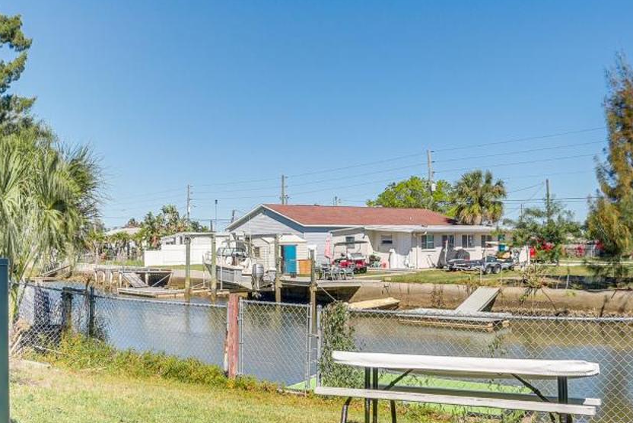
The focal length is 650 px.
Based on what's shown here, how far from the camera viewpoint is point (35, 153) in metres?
9.62

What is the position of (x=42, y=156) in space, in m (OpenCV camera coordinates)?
(-4.34, -0.89, 9.73)

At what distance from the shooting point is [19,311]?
370 inches

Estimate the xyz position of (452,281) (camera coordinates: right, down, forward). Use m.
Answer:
(5.60, 3.21, 31.41)

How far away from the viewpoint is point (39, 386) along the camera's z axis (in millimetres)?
6668

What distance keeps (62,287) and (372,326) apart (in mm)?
12334

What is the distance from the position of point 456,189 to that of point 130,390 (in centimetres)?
5374

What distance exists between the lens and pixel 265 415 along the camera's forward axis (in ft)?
20.6

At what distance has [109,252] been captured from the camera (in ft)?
147

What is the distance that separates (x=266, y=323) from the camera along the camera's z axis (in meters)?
20.2

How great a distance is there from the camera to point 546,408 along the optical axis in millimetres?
4977

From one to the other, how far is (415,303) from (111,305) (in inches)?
736

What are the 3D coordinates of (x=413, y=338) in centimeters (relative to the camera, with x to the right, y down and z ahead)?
(226, 330, 1772)

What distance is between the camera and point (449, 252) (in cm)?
4255

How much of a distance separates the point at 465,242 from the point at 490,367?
4182cm

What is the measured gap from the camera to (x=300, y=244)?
1372 inches
